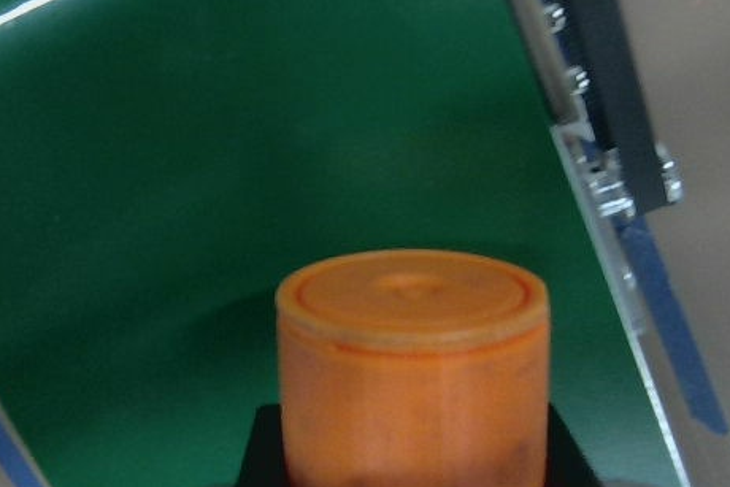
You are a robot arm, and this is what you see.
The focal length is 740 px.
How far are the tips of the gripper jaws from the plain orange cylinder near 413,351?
roughly 5.5 cm
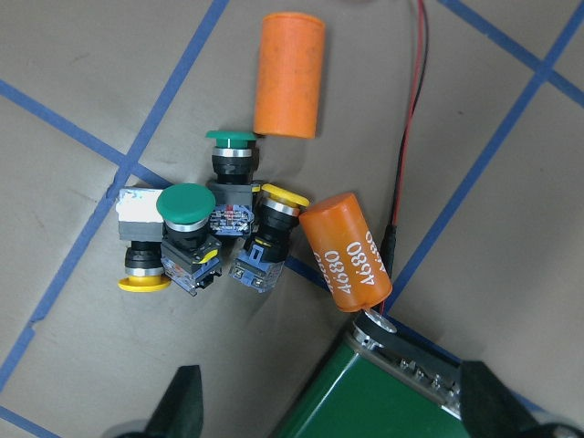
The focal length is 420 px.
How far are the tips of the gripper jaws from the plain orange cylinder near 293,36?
roughly 21.8 cm
